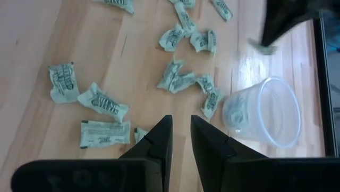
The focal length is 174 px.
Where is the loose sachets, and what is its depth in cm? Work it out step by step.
Position in the image: (103, 103)
Edges: (85, 91), (123, 118)
Span in the image = √((123 - 85)² + (118 - 91)²) = 47 px
Real span ≈ 5.4 cm
Distance = focal length × real span / span in the image = 174 × 5.4 / 47 = 20.0 cm
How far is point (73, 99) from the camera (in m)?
0.197
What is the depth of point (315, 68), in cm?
52.2
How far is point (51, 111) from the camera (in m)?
0.189
